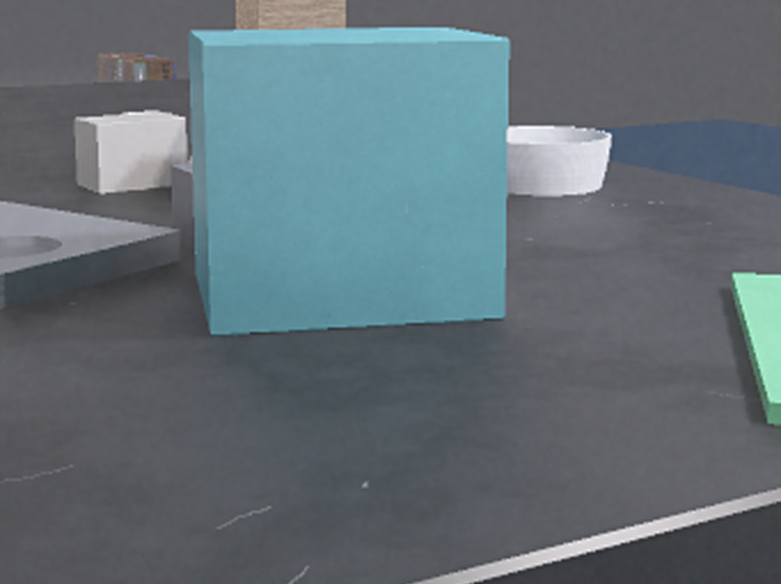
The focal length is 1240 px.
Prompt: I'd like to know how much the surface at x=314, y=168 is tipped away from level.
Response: 90 deg

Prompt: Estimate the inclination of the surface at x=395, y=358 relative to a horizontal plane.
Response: 0 deg

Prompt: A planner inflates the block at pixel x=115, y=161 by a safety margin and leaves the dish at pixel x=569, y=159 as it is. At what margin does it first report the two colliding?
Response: 16.2 centimetres

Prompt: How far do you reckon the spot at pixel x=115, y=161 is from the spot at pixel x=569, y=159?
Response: 24.6 centimetres

